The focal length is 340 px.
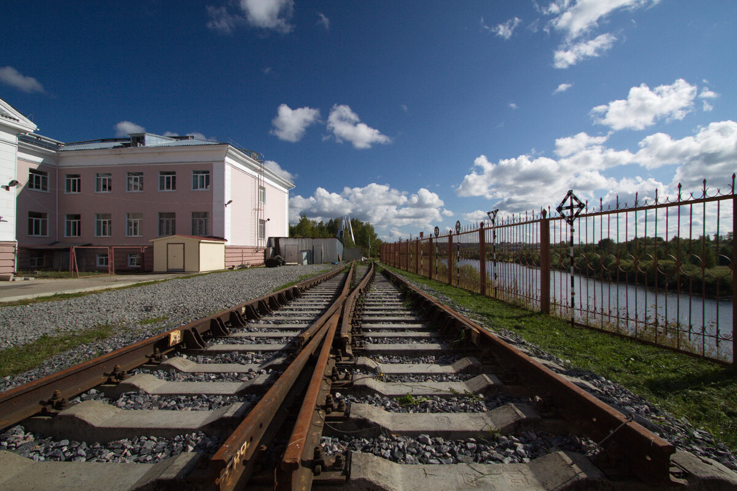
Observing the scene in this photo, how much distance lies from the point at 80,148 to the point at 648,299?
4153cm

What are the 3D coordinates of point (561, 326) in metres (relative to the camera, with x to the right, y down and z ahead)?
(3.15, 1.33, 5.51)

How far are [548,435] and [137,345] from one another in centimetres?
364

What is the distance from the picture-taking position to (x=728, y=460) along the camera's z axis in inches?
77.2

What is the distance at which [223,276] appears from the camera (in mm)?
16375

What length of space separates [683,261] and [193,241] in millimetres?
21931

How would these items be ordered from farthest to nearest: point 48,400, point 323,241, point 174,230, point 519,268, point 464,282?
point 323,241 → point 174,230 → point 464,282 → point 519,268 → point 48,400

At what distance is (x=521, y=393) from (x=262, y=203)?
3228 cm

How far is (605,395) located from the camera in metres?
2.74

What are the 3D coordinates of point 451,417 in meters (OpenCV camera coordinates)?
(0.56, 1.17, 2.30)

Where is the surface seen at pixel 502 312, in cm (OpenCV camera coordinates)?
(264, 132, 665)

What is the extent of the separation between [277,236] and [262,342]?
3273cm

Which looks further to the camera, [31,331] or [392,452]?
[31,331]

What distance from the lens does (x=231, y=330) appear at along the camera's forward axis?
15.8ft

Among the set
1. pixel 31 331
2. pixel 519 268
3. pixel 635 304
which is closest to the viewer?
pixel 635 304

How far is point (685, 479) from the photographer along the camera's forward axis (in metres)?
1.66

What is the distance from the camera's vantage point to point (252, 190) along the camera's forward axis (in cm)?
3077

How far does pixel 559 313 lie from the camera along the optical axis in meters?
6.21

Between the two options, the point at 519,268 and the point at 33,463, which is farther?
the point at 519,268

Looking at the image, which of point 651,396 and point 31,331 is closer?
point 651,396

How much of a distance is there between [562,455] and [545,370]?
80cm

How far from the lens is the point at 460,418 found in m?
2.29

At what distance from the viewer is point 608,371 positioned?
3.43m
